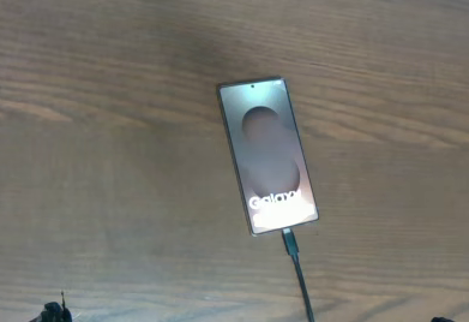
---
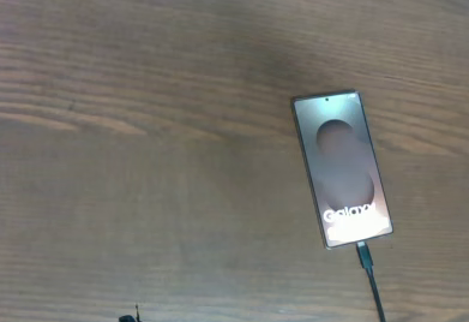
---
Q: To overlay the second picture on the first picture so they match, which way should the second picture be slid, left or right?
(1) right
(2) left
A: (2)
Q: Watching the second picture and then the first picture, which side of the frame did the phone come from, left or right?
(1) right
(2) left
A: (1)
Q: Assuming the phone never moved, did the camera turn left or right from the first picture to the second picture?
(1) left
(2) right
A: (1)
